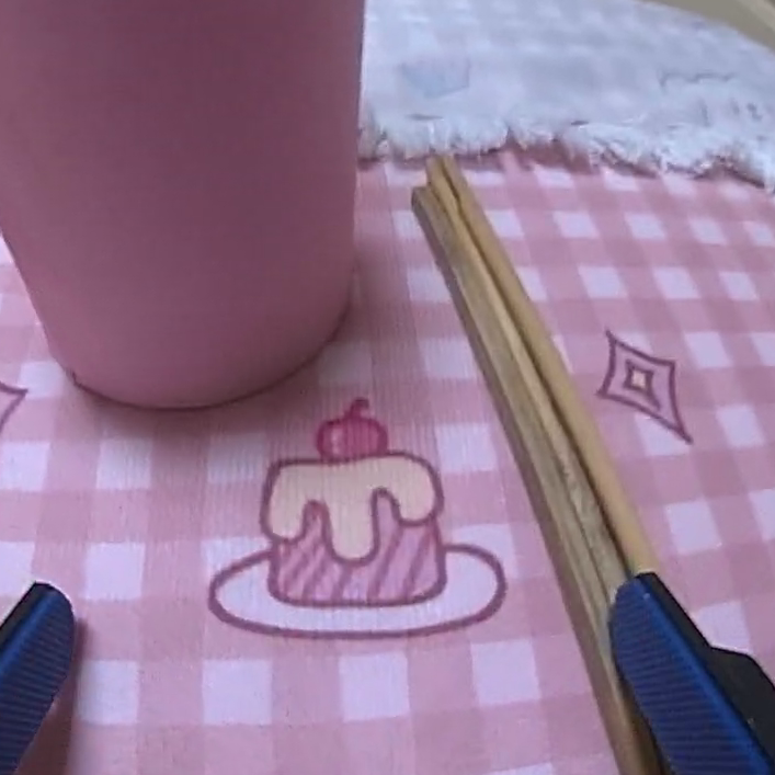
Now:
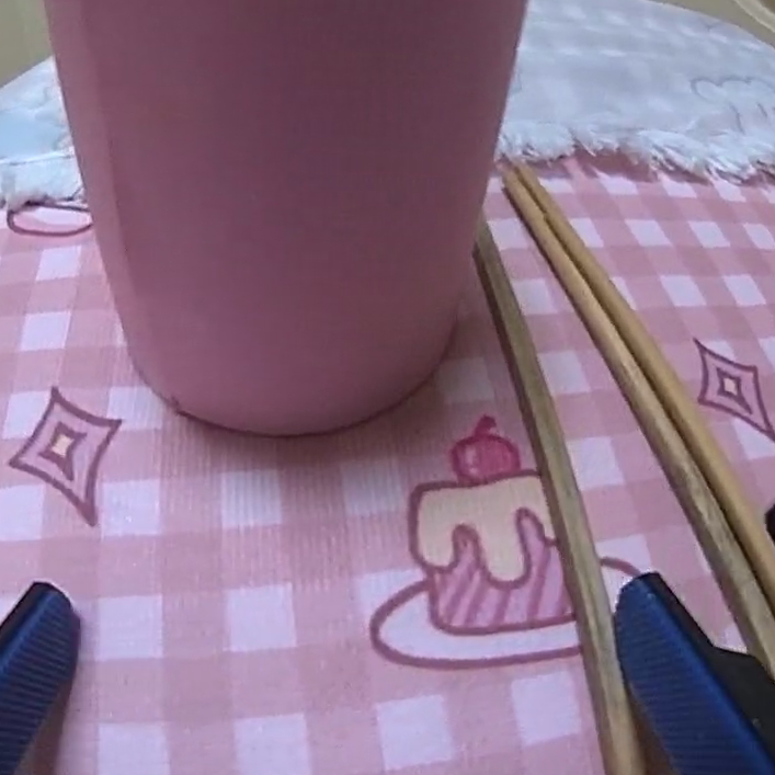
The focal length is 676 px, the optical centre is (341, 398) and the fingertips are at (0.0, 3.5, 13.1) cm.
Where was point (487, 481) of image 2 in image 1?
[348, 460]
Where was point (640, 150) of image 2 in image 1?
[579, 142]
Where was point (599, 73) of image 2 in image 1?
[559, 70]
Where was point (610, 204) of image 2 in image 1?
[539, 196]
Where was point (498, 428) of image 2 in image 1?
[370, 410]
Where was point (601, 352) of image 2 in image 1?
[485, 341]
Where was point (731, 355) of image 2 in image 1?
[647, 348]
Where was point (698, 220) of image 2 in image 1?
[636, 213]
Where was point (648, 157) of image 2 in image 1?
[587, 149]
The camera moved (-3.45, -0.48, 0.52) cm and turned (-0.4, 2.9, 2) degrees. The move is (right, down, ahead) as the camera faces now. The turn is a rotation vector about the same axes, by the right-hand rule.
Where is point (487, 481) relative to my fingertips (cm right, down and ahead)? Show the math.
In image 1: (348, 460)
Lens distortion: small
Without the rotation = (348, 460) rotated by (0.4, -2.9, -2) degrees = (316, 456)
Parallax in x = 316 − 487 = -171 px
Pixels from centre = 316 − 341 = -25 px
Depth = (focal length × move right − pixels from centre × move ahead) / parallax = (676 × (-3.45) − (-25) × 0.52) / (-171) = (-2332.2 − (-13)) / (-171) = -2319.2 / (-171) = 13.6 cm
Right of the camera = (x − centre x) × depth / focal length = (487 − 341) × 13.6 / 676 = 2.9 cm
Down from the camera = (y − centre y) × depth / focal length = (481 − 398) × 13.6 / 676 = 1.7 cm
Offset = (right, down, depth) − fingertips = (2.9, 1.7, 13.6) − (0.0, 3.5, 13.1) = (2.9, -1.8, 0.5) cm
Between the fingers? maybe
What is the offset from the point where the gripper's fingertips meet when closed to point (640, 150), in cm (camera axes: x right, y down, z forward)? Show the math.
In image 1: (579, 142)
Lens distortion: too large to triangulate
Depth ≈ 19.5 cm
Right of the camera ≈ 9.8 cm
Down from the camera ≈ -8.1 cm
Offset = (right, down, depth) − fingertips = (9.8, -8.1, 19.5) − (0.0, 3.5, 13.1) = (9.8, -11.6, 6.4) cm
Between the fingers? no
